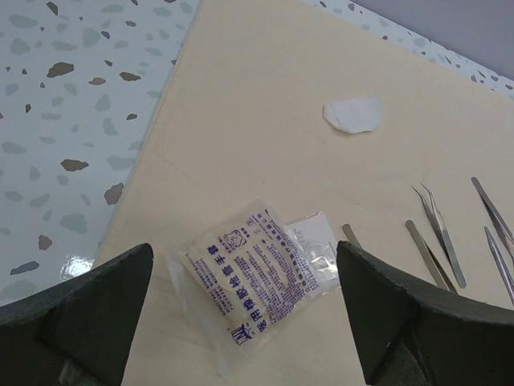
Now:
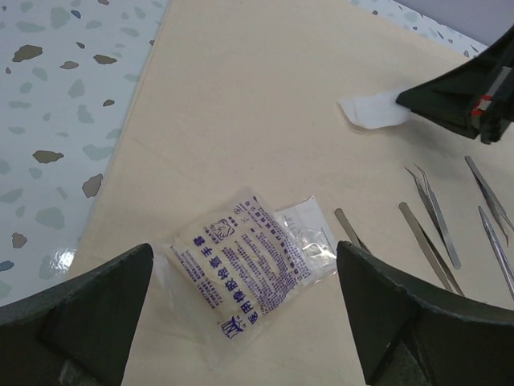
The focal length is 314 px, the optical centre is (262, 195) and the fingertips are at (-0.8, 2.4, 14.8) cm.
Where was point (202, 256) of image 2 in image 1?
[215, 265]
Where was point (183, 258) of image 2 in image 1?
[197, 265]
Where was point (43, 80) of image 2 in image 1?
[73, 94]
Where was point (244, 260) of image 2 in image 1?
[255, 270]
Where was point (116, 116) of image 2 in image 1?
[139, 129]
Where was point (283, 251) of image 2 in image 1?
[293, 262]
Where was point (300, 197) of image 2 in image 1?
[309, 212]
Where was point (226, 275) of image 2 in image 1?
[237, 283]
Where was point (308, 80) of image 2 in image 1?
[320, 100]
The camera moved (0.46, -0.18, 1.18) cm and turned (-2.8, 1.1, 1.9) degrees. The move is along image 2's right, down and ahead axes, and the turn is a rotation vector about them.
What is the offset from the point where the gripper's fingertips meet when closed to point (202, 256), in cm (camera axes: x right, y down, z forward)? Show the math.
Same point in image 1: (215, 265)
Lens distortion: small
With the camera's turn undone = (215, 265) rotated by (2.8, -1.1, -1.9) degrees = (211, 251)
Shift in x = 211 − 202 = 9 px, too small to triangulate
Depth by eye ≈ 21.2 cm
Right of the camera = (x − centre x) × depth ÷ focal length = (202 − 262) × 21.2 ÷ 314 = -4.1 cm
Down from the camera = (y − centre y) × depth ÷ focal length = (256 − 195) × 21.2 ÷ 314 = 4.1 cm
From the fingertips = (right, down, depth) − fingertips = (-4.1, 4.1, 21.2) − (-0.8, 2.4, 14.8) = (-3.3, 1.7, 6.4) cm
Between the fingers? no
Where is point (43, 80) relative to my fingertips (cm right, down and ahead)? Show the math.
Same point in image 1: (73, 94)
Lens distortion: small
With the camera's turn undone = (73, 94) rotated by (2.8, -1.1, -1.9) degrees = (58, 82)
Shift in x = 58 − 43 = 15 px
Pixels from centre = 58 − 262 = -204 px
Depth = (focal length × move right − pixels from centre × move ahead) ÷ shift = (314 × 0.46 − (-204) × 1.18) ÷ 15 = (144.44 − (-240.72)) ÷ 15 = 385.16 ÷ 15 = 25.7 cm
Right of the camera ≈ -18.1 cm
Down from the camera ≈ -9.6 cm
From the fingertips = (right, down, depth) − fingertips = (-18.1, -9.6, 25.7) − (-0.8, 2.4, 14.8) = (-17.3, -12.0, 10.9) cm
Between the fingers? no
